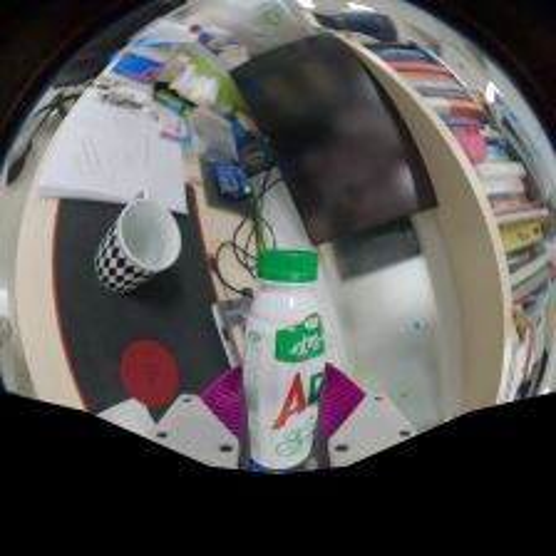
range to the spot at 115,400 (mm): 156
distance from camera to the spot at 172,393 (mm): 232
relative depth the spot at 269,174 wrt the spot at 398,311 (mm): 95
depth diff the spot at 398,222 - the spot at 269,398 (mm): 376
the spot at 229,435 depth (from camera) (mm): 66
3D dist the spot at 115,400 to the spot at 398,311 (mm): 595
